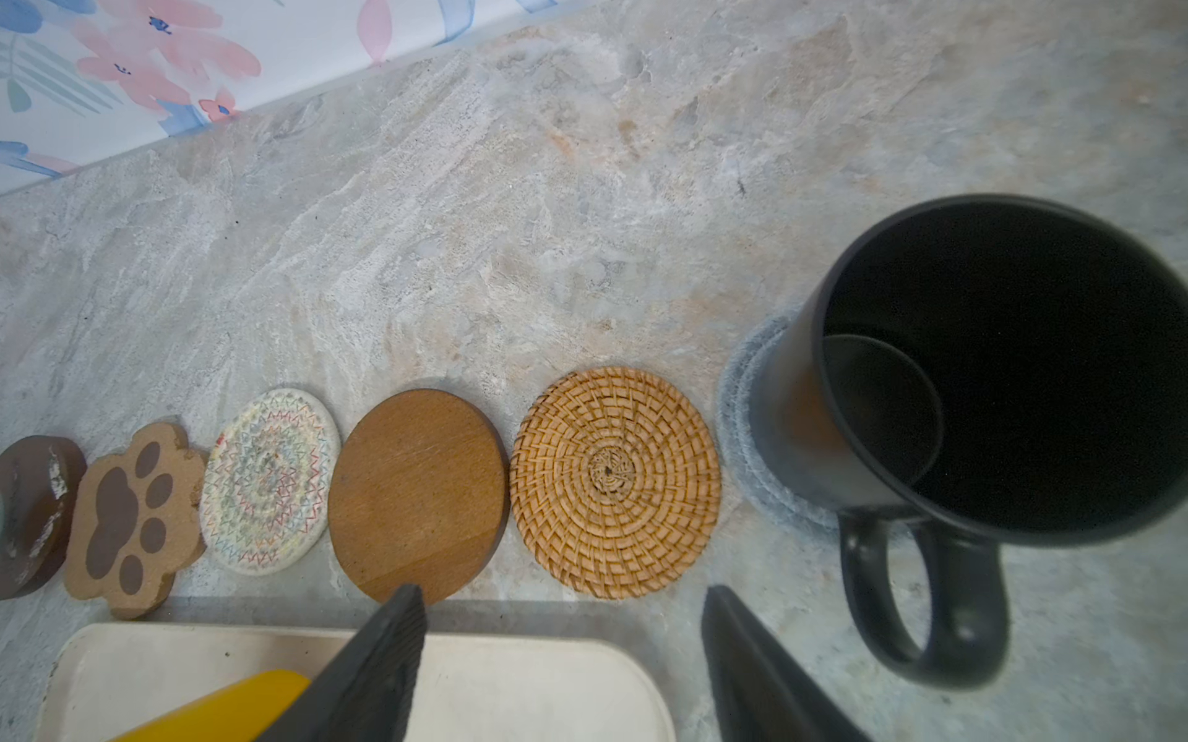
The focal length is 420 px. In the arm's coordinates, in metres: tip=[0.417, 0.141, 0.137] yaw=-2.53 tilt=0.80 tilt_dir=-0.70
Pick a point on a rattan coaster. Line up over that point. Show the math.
Rattan coaster: at (616, 477)
Spot straight below the gripper: (619, 554)
Gap right in the image ~ -0.001 m
Gap up in the image ~ 0.034 m
Image right, in the arm's axes = (cos(yaw), sin(yaw)) = (cos(-2.53), sin(-2.53)) = (-0.819, -0.574)
Image up, in the arm's axes = (-sin(yaw), cos(yaw)) = (0.574, -0.819)
Move = gap right * image right + gap up * image up = -0.001 * (-0.819, -0.574) + 0.034 * (0.574, -0.819) = (0.020, -0.027) m
Goal = tip + move = (0.417, 0.141) + (0.020, -0.027) = (0.437, 0.114) m
Distance to move = sqrt(0.020**2 + (-0.027)**2) = 0.034 m
Already lined up (within 0.02 m)? 0.034 >= 0.02, so no
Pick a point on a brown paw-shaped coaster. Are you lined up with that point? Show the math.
Brown paw-shaped coaster: at (138, 537)
Spot straight below the gripper: (619, 554)
Gap right in the image ~ -0.319 m
Gap up in the image ~ 0.004 m
Image right, in the arm's axes = (cos(yaw), sin(yaw)) = (cos(-2.53), sin(-2.53)) = (-0.819, -0.574)
Image up, in the arm's axes = (-sin(yaw), cos(yaw)) = (0.574, -0.819)
Move = gap right * image right + gap up * image up = -0.319 * (-0.819, -0.574) + 0.004 * (0.574, -0.819) = (0.264, 0.180) m
Goal = tip + move = (0.417, 0.141) + (0.264, 0.180) = (0.681, 0.321) m
Distance to move = sqrt(0.264**2 + 0.180**2) = 0.320 m
Lined up (within 0.02 m)? 0.320 >= 0.02, so no
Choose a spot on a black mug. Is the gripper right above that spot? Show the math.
Black mug: at (971, 388)
Spot straight below the gripper: (619, 554)
Gap right in the image ~ 0.142 m
Gap up in the image ~ 0.061 m
Image right, in the arm's axes = (cos(yaw), sin(yaw)) = (cos(-2.53), sin(-2.53)) = (-0.819, -0.574)
Image up, in the arm's axes = (-sin(yaw), cos(yaw)) = (0.574, -0.819)
Move = gap right * image right + gap up * image up = 0.142 * (-0.819, -0.574) + 0.061 * (0.574, -0.819) = (-0.081, -0.131) m
Goal = tip + move = (0.417, 0.141) + (-0.081, -0.131) = (0.336, 0.010) m
Distance to move = sqrt((-0.081)**2 + (-0.131)**2) = 0.154 m
Lined up (within 0.02 m)? 0.154 >= 0.02, so no
